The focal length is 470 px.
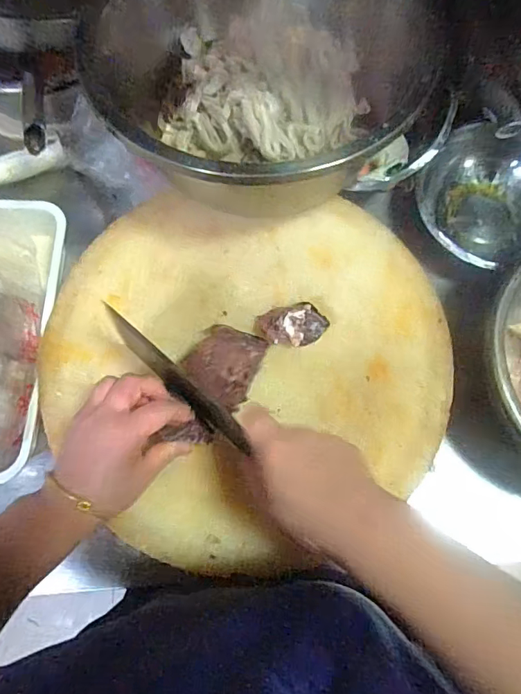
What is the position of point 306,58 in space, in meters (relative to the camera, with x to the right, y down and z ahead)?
(0.051, -0.322, 0.528)

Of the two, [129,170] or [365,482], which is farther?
[129,170]

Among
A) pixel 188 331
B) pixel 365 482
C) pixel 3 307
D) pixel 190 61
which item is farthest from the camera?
pixel 190 61

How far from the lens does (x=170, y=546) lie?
1.394 feet

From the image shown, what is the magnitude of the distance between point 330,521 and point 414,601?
64mm

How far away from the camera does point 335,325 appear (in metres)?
0.499

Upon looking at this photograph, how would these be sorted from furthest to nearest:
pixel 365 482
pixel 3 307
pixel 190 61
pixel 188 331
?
pixel 190 61 > pixel 188 331 > pixel 3 307 > pixel 365 482

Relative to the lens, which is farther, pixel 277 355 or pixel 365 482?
pixel 277 355

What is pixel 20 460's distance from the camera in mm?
465

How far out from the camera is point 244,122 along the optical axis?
1.593ft

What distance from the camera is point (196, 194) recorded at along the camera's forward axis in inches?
20.72

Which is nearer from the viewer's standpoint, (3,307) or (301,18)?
(3,307)

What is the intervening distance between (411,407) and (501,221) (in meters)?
0.295

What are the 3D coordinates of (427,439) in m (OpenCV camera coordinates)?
(0.160, 0.089, 0.455)

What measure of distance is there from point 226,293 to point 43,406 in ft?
0.704

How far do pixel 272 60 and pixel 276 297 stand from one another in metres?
0.260

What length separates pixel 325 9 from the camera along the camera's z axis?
1.751 ft

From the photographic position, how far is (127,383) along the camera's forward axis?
39.9 cm

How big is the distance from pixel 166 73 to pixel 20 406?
400mm

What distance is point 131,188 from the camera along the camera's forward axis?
588mm

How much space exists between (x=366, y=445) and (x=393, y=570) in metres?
0.181

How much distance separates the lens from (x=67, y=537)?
357 mm

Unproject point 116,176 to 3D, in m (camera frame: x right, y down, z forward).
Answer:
(-0.174, -0.207, 0.573)
